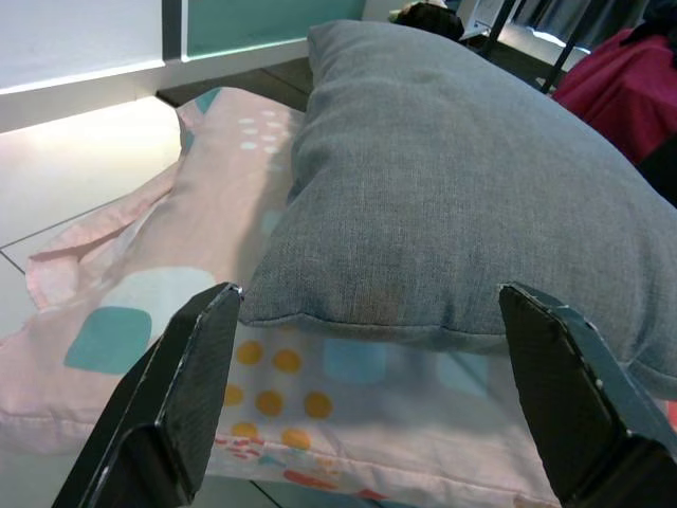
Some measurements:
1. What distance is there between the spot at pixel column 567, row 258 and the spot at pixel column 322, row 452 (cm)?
About 16.0 cm, straight-line.
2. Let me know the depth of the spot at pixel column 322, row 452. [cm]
23.9 cm, roughly.
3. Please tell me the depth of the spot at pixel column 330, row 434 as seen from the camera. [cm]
Roughly 24.4 cm from the viewpoint.
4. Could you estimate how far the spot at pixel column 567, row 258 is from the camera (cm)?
Estimated at 17.9 cm.
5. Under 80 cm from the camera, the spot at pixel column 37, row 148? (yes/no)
No.
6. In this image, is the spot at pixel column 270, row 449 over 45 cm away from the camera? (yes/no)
No.
